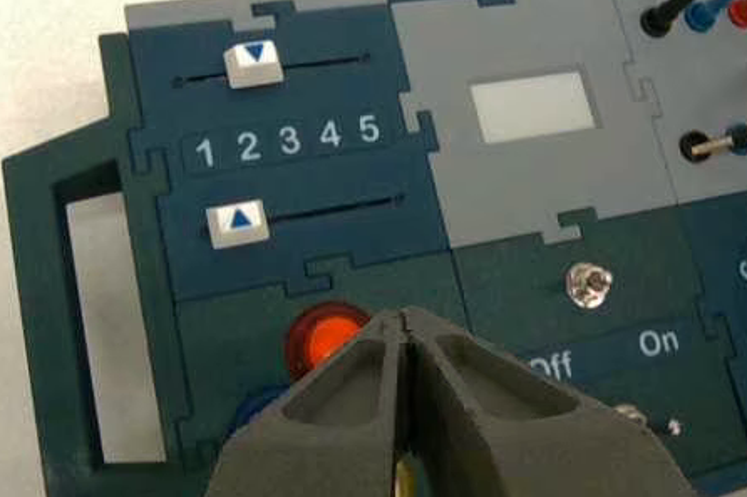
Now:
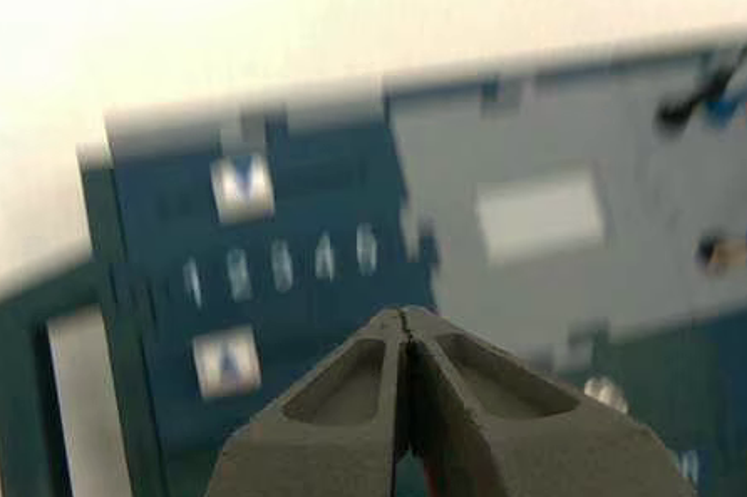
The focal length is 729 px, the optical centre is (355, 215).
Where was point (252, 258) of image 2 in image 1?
[260, 128]
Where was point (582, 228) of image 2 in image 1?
[571, 115]
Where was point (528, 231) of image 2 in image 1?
[521, 117]
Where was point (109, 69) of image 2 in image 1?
out of view
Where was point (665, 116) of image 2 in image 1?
[650, 18]
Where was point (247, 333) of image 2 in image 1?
[255, 196]
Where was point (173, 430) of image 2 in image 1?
[185, 280]
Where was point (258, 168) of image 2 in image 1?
[269, 45]
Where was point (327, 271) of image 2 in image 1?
[332, 140]
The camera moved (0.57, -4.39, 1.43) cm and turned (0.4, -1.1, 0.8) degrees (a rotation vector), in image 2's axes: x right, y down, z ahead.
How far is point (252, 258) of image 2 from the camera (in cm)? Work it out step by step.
In image 1: (260, 128)
Lens distortion: small
Without the rotation = (260, 128) rotated by (-0.4, 1.1, -0.8) degrees = (273, 135)
Parallax in y = 135 − 258 = -123 px
Pixels from centre = 135 − 215 = -80 px
Depth = (focal length × move down − pixels from centre × move ahead) ÷ parallax = (729 × (-4.39) − (-80) × 1.43) ÷ (-123) = (-3200.31 − (-114.4)) ÷ (-123) = -3085.91 ÷ (-123) = 25.1 cm
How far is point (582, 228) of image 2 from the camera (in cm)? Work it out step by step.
In image 1: (571, 115)
Lens distortion: small
Without the rotation = (571, 115) rotated by (-0.4, 1.1, -0.8) degrees = (585, 116)
Parallax in y = 116 − 228 = -112 px
Pixels from centre = 116 − 215 = -99 px
Depth = (focal length × move down − pixels from centre × move ahead) ÷ parallax = (729 × (-4.39) − (-99) × 1.43) ÷ (-112) = (-3200.31 − (-141.57)) ÷ (-112) = -3058.74 ÷ (-112) = 27.3 cm
